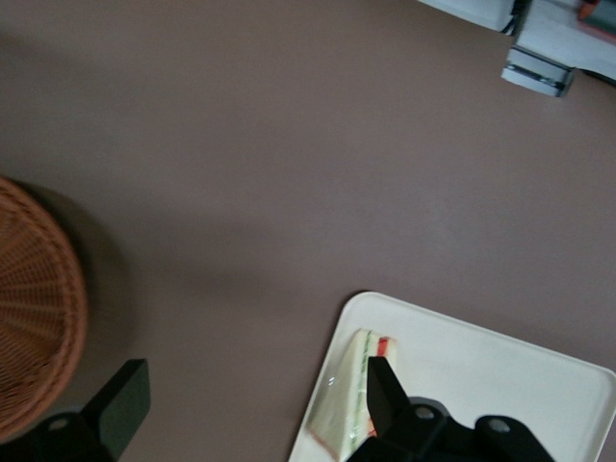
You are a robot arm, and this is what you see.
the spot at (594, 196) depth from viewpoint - 45.5 centimetres.
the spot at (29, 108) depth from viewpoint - 40.8 centimetres.
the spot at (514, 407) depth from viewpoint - 46.9 centimetres.
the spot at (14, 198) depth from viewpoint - 36.0 centimetres.
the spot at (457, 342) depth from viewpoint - 45.8 centimetres.
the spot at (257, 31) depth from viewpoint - 41.8 centimetres.
